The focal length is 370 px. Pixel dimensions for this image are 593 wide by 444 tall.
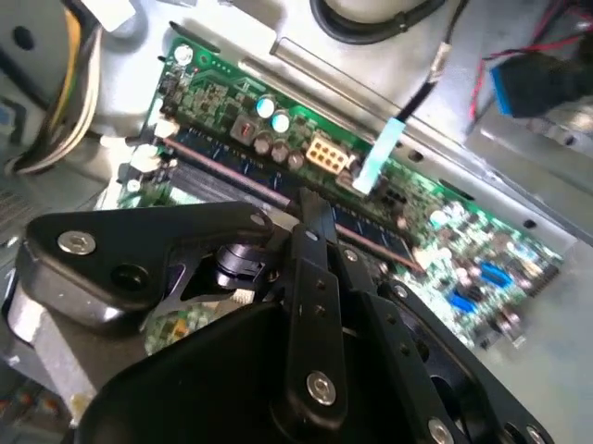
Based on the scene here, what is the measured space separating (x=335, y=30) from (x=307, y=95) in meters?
0.032

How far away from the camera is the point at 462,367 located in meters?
0.093

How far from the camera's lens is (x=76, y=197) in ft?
0.606

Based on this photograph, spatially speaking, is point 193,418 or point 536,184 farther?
point 536,184

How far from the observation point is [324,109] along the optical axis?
0.184 meters

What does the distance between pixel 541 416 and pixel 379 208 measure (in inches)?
5.52

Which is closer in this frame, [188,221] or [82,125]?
[188,221]

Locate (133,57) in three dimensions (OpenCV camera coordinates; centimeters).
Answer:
(-7.9, -8.0, 17.6)

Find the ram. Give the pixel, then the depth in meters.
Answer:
(232, 165), 0.165 meters

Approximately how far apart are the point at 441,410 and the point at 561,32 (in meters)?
0.186

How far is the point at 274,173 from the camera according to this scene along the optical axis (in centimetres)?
17.6

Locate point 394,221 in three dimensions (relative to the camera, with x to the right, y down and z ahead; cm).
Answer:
(5.3, 0.0, 19.9)

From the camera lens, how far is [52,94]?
7.20 inches

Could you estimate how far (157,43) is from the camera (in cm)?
17.3

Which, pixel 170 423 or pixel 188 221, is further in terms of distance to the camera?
pixel 188 221

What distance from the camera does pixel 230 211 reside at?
112 mm

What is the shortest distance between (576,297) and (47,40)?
0.306 metres

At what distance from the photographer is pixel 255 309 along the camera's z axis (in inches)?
3.34
